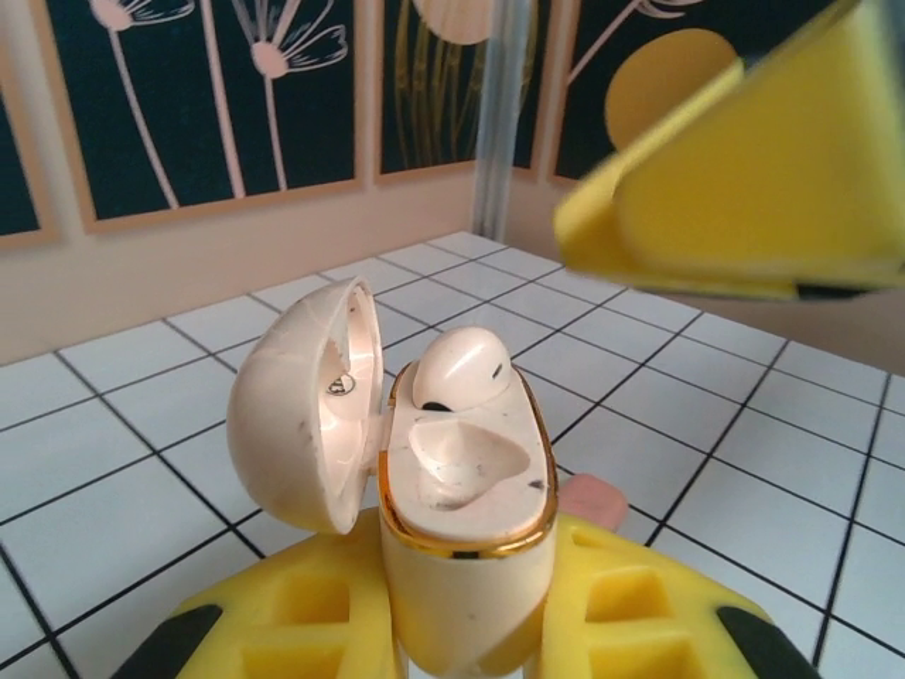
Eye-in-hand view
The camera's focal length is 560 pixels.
Taking the seated earbud @ x=467, y=364 as reference, does the lid @ x=303, y=416 lie to the right or left of it in the picture?
Left.
In terms of width, is the seated earbud @ x=467, y=364 larger than 3.2 centimeters? Answer yes or no.
No.
Which direction, right or left, would a robot push the lid @ x=303, y=416 to get it to the cream charging case @ x=467, y=477?
Right.
Which direction in the image, down or up, should the cream charging case @ x=467, y=477 be moved toward the seated earbud @ x=467, y=364?
Up.
